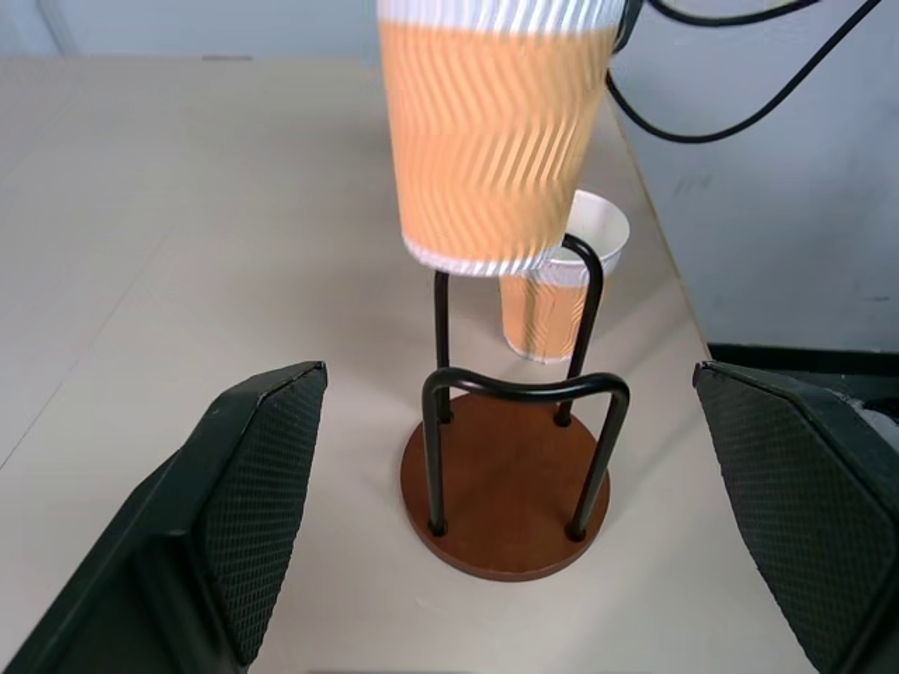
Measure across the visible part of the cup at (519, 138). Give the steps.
Physical size ~ 6.1 cm
Edges: (392, 138), (589, 138)
Apparent size = 589 - 392 = 197 px
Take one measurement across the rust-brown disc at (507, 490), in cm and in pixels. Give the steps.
Physical size ~ 10.2 cm
Edges: (401, 477), (607, 503)
Apparent size = sqrt((607 - 401)**2 + (503 - 477)**2) = 208 px
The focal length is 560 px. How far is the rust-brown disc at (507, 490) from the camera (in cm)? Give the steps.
Distance from the camera = focal length * physical size / apparent size = 560 * 10.2 / 208 = 27.5 cm
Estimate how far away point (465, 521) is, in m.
0.260
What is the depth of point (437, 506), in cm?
23.7
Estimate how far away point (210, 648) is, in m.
0.064
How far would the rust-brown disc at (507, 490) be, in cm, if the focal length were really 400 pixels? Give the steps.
Distance from the camera = focal length * physical size / apparent size = 400 * 10.2 / 208 = 19.6 cm
